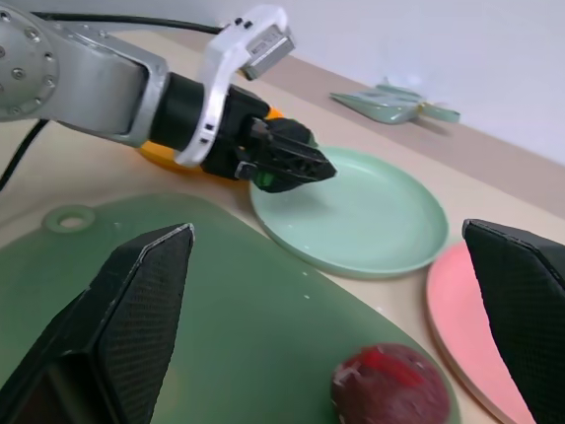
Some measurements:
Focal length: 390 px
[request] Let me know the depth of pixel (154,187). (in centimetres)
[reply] The camera is 37.3 cm from pixel (154,187).
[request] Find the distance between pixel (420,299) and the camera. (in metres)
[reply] Approximately 0.308 m.
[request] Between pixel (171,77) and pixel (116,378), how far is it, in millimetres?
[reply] Best guess: 229 mm.
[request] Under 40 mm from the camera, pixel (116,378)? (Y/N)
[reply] N
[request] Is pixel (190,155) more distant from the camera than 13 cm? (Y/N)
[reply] Y
